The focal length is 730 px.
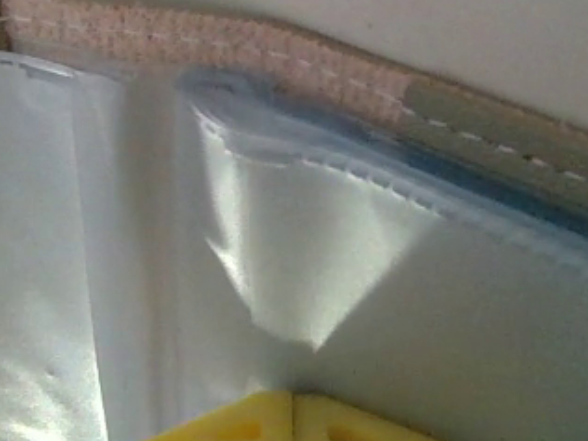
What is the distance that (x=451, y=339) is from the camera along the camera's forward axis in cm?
7.0

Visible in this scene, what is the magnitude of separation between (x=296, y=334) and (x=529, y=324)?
2.6 centimetres

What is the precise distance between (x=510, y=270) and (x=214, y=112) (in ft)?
0.101

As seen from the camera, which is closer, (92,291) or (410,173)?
(410,173)

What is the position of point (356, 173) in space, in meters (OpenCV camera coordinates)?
(0.006, -0.004, 0.066)

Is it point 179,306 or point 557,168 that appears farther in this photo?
point 179,306

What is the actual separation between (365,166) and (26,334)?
68mm

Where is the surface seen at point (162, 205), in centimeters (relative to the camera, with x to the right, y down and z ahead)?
(-1.5, -0.2, 8.2)

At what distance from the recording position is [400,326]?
0.238 feet

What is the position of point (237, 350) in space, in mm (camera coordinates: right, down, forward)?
(-7, 15, 88)

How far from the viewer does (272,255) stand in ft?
0.248

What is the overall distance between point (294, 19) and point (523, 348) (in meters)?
0.037

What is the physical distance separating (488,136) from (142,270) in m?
0.047

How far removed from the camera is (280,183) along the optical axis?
7.0 centimetres

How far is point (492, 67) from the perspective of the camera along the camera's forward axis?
6.1 cm

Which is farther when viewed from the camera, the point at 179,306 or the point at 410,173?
the point at 179,306

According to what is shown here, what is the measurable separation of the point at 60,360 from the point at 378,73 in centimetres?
7.1

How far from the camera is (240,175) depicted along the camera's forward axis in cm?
7.1

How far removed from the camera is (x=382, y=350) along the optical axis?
76mm

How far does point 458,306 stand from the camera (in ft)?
0.222

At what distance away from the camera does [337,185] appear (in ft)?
0.220
